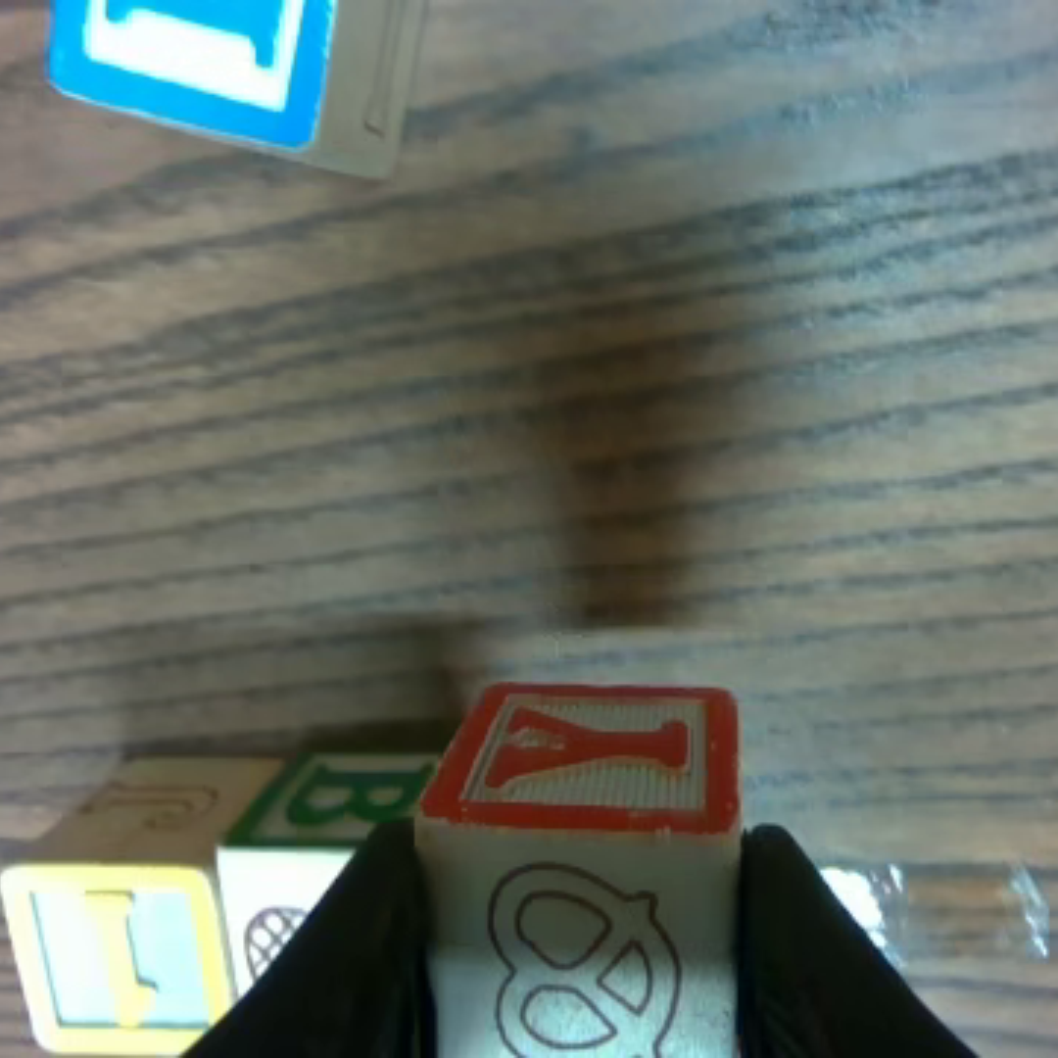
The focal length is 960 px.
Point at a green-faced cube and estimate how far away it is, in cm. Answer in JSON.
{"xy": [336, 794], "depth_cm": 13.7}
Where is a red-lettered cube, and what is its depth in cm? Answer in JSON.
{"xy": [577, 818], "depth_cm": 8.3}
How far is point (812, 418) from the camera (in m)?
0.14
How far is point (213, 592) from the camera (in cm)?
14.7
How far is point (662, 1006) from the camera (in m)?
0.09
